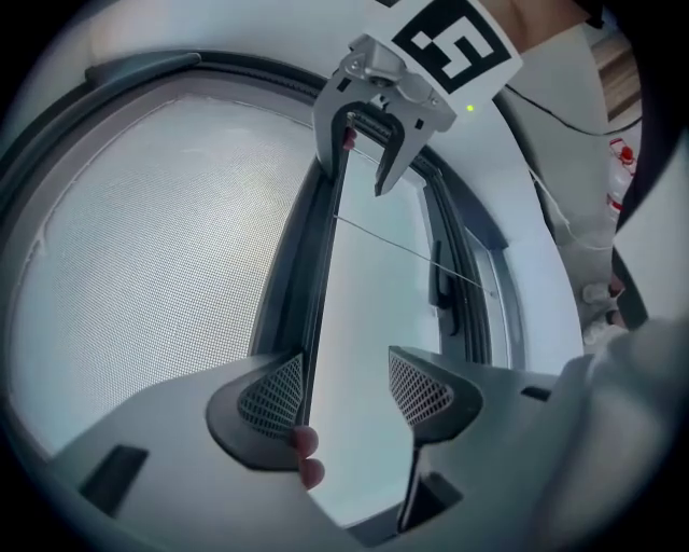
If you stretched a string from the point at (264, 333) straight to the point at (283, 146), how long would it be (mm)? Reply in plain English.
The distance of the point at (264, 333) from the point at (283, 146) is about 338 millimeters.
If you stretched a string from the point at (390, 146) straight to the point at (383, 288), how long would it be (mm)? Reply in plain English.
The distance of the point at (390, 146) from the point at (383, 288) is about 191 millimeters.
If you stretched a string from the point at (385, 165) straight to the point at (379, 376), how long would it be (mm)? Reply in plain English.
The distance of the point at (385, 165) from the point at (379, 376) is about 254 millimeters.
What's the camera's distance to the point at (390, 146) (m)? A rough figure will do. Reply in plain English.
The point at (390, 146) is at a depth of 0.14 meters.
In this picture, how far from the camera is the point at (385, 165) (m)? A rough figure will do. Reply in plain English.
From the viewpoint of this photo, the point at (385, 165) is 0.15 meters away.
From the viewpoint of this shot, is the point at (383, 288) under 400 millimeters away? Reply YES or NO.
YES.
